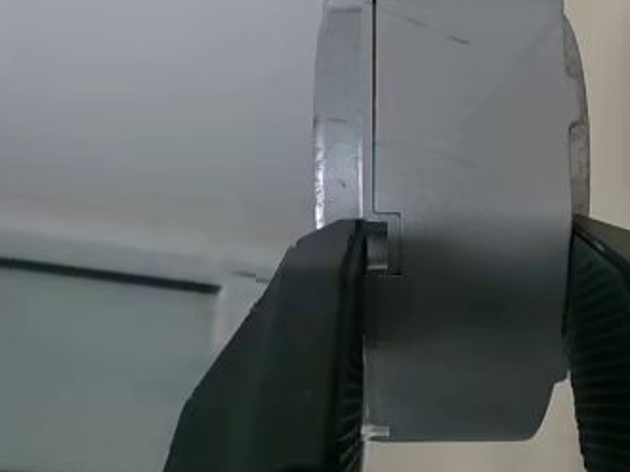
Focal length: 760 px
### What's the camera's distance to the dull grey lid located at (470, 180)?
0.089 m.

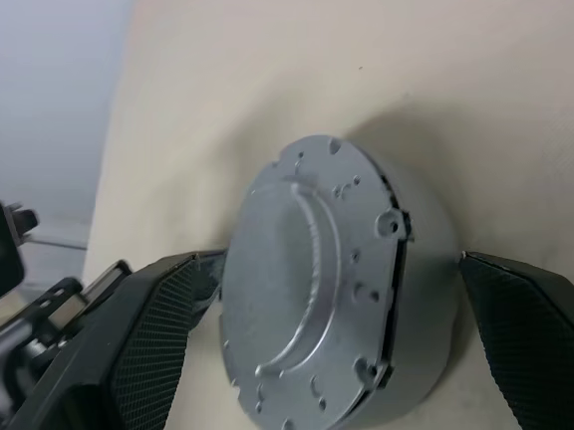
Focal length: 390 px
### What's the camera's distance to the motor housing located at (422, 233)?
0.093 m.

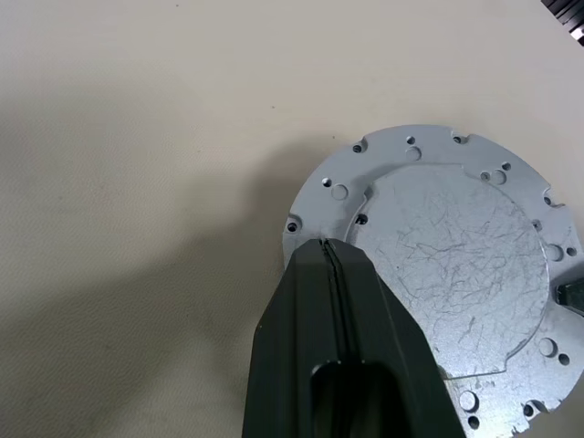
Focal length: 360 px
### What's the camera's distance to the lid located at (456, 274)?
0.099 m.

